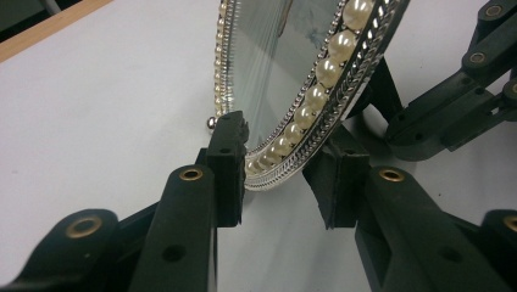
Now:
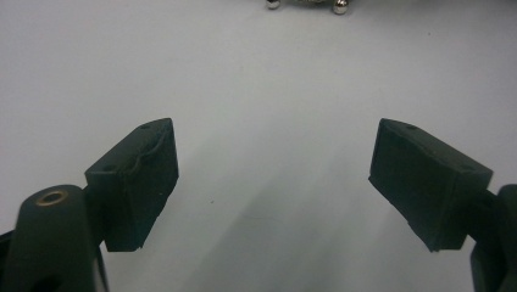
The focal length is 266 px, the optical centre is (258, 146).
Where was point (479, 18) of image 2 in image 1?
[485, 153]
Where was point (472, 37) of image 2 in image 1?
[491, 188]
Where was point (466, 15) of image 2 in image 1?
[468, 148]
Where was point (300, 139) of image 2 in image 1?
out of view
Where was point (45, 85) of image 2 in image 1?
out of view
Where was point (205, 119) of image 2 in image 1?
out of view
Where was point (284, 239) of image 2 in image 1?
out of view
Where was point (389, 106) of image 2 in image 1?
out of view
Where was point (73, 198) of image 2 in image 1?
on the gripper
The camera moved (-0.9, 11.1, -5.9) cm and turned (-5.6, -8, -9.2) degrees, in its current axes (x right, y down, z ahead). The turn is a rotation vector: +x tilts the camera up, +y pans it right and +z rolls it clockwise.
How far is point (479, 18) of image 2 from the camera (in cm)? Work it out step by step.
Match in image 1: (485, 153)
Lens distortion: small
Corrected for the turn = (485, 153) rotated by (5.6, 8, 9.2) degrees = (554, 171)
Parallax in y = 171 - 18 = 153 px
Pixels from centre = 171 - 146 = 25 px
Depth = (focal length * move down - pixels from centre * move ahead) / parallax = (266 * 11.1 - 25 * (-5.9)) / 153 = (2952.6 - (-147.5)) / 153 = 3100.1 / 153 = 20.3 cm
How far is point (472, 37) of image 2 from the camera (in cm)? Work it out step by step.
Match in image 1: (491, 188)
Lens distortion: small
Corrected for the turn = (491, 188) rotated by (5.6, 8, 9.2) degrees = (551, 210)
Parallax in y = 210 - 37 = 173 px
Pixels from centre = 210 - 146 = 64 px
Depth = (focal length * move down - pixels from centre * move ahead) / parallax = (266 * 11.1 - 64 * (-5.9)) / 173 = (2952.6 - (-377.6)) / 173 = 3330.2 / 173 = 19.2 cm
